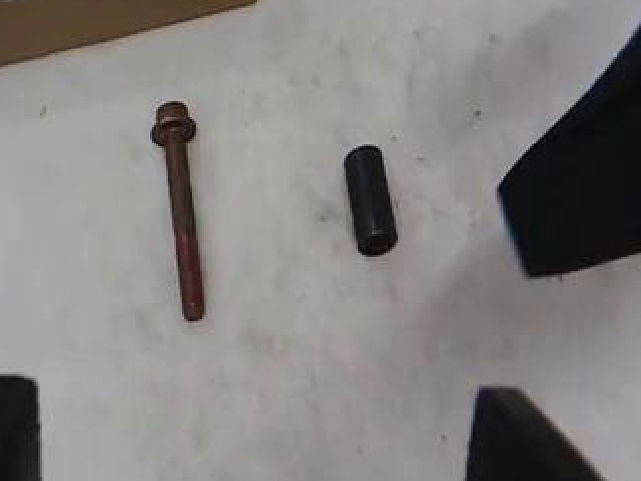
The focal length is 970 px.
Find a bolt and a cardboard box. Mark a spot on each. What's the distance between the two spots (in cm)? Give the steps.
Bolt: pixel (184, 220), depth ≈ 35.2 cm
Cardboard box: pixel (107, 12), depth ≈ 36.9 cm
Difference across the image ≈ 8.3 cm
Depth difference = 36.9 - 35.2 = 1.7 cm
Straight-line distance = sqrt(difference across the image^2 + depth difference^2) = sqrt(8.3^2 + 1.7^2) = 8.5 cm
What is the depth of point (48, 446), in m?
0.33
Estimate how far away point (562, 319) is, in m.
0.36
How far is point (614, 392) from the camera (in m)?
0.36
